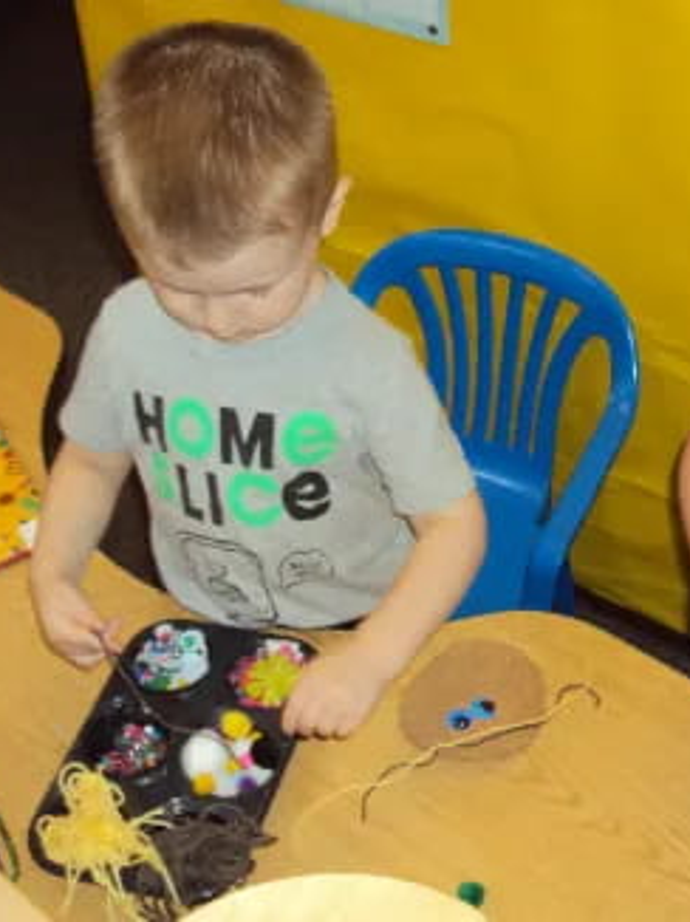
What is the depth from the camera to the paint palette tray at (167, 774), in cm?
103.8
